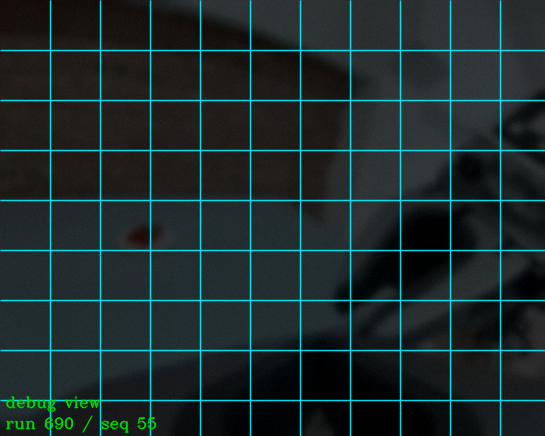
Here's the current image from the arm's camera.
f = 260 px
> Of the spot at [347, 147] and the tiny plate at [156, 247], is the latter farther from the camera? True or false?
False.
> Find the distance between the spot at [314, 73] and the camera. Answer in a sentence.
From where the picture was taken, the spot at [314, 73] is about 109.2 centimetres away.
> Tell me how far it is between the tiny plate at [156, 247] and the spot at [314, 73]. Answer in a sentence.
The distance of the tiny plate at [156, 247] from the spot at [314, 73] is about 99.9 centimetres.
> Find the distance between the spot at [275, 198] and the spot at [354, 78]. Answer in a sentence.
A string stretched from the spot at [275, 198] to the spot at [354, 78] would measure 76.4 centimetres.
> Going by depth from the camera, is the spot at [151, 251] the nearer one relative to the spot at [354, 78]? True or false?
True.
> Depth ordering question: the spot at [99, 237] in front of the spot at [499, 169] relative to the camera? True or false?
False.
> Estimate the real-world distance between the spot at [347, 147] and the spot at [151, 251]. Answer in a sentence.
The segment joining the spot at [347, 147] and the spot at [151, 251] has a length of 106.9 centimetres.
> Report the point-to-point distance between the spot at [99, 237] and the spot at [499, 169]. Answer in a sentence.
Taking depth into account, the spot at [99, 237] and the spot at [499, 169] are 78.7 centimetres apart.
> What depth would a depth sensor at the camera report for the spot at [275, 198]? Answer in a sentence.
From the lens, the spot at [275, 198] is about 118.2 centimetres away.
